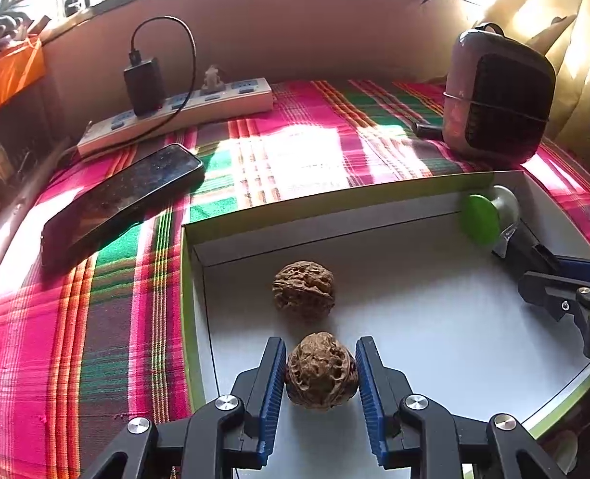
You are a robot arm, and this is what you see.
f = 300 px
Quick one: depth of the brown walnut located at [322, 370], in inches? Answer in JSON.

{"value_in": 3.8}

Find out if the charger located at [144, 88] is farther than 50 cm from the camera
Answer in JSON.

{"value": false}

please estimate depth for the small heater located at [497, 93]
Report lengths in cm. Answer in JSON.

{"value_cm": 19.3}

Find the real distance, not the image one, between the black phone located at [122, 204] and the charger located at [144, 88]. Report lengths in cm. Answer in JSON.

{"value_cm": 18.1}

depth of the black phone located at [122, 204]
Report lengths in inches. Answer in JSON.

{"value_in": 8.0}

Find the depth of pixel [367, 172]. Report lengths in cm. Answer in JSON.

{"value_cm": 22.8}

